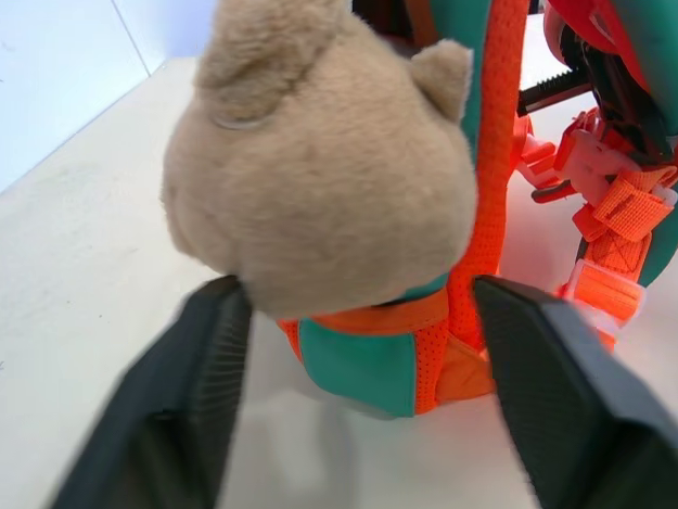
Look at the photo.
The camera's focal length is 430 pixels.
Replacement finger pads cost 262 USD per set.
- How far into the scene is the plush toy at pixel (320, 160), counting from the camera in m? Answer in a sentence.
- The plush toy at pixel (320, 160) sits 0.084 meters from the camera.
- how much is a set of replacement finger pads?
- A set costs 262 USD.
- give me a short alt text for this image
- A tan plush toy between dark gripper fingers, with a teal and orange fabric item behind it.
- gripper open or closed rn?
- The gripper is open, with its two fingers spread apart.
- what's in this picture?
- A wrist-camera view of a fuzzy tan plush toy near two dark gripper fingers, with teal and orange fabric gear and red and orange straps and plastic parts on a pale surface.
